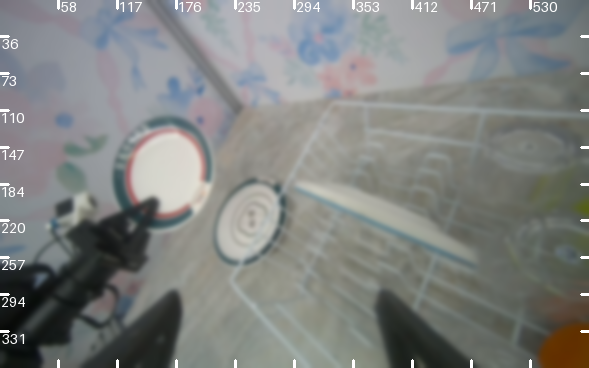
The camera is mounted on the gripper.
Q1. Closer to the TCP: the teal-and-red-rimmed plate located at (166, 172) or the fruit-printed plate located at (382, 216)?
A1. fruit-printed plate

